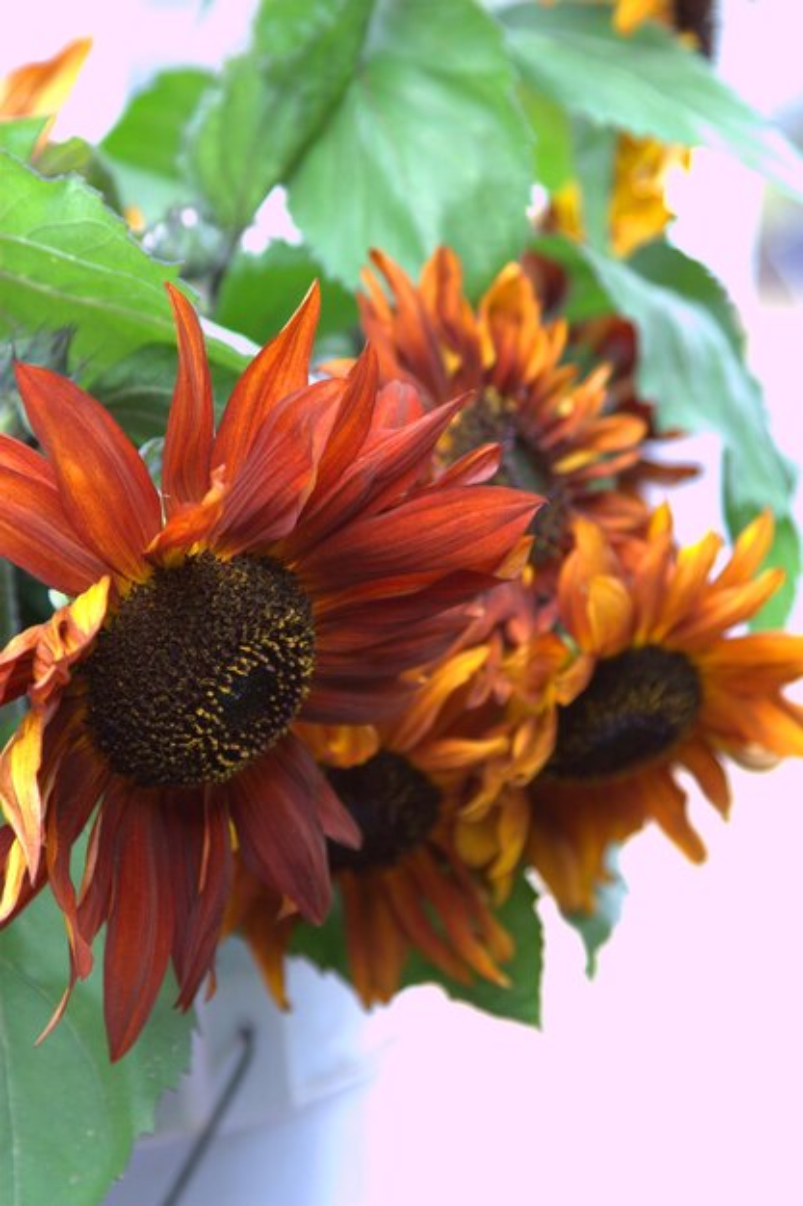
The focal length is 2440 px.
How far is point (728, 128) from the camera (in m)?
0.763
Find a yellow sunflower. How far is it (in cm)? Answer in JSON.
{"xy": [418, 819], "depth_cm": 64.5}
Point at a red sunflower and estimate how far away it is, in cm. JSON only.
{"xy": [507, 390], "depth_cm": 65.9}
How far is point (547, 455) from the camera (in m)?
0.668
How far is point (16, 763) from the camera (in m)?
0.484
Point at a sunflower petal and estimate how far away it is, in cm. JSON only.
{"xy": [137, 923], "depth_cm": 52.7}
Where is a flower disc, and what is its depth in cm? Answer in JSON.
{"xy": [201, 669], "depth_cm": 53.0}
